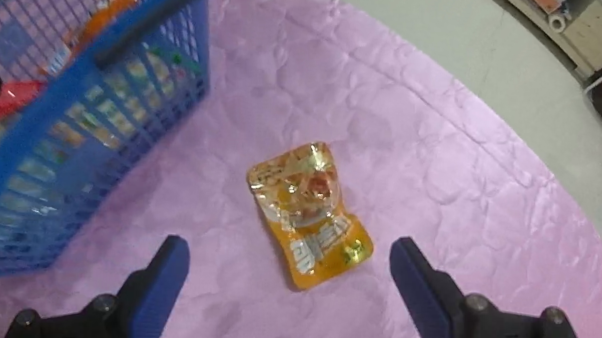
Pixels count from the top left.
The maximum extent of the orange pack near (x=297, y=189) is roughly 9 cm.
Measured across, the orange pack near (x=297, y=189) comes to 5 cm.
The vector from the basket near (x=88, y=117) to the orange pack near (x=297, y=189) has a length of 14 cm.
